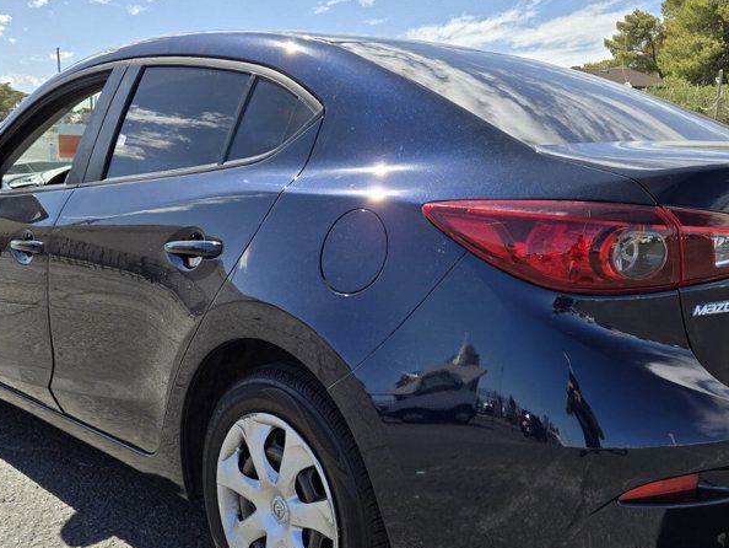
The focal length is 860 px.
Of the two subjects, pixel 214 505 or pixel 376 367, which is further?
pixel 214 505

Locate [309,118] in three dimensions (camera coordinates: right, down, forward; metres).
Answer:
(-0.14, -0.40, 2.29)

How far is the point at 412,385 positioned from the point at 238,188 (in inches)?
31.8

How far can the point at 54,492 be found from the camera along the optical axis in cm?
323

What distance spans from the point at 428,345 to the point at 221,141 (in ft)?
3.54

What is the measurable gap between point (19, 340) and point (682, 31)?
179 ft

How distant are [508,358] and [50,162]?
3000 millimetres

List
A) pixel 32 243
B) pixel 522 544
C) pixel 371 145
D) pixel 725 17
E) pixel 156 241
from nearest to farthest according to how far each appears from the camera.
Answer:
pixel 522 544 < pixel 371 145 < pixel 156 241 < pixel 32 243 < pixel 725 17

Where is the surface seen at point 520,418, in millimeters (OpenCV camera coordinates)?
(304, 280, 1650)

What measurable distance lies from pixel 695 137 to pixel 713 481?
1170 mm

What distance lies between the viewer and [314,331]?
195cm

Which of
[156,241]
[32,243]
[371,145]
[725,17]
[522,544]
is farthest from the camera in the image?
[725,17]

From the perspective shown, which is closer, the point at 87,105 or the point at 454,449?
the point at 454,449

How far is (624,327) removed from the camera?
1634 mm

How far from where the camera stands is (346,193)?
2023 mm

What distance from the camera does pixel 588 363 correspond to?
1.61 m

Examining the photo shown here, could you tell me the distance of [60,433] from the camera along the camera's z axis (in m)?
3.92

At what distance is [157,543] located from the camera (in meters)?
2.82

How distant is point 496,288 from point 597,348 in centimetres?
23

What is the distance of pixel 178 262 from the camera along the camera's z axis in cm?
239

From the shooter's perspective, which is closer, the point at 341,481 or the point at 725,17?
the point at 341,481

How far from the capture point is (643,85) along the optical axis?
58791 millimetres

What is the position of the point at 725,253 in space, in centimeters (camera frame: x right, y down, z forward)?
(72, -4, 170)
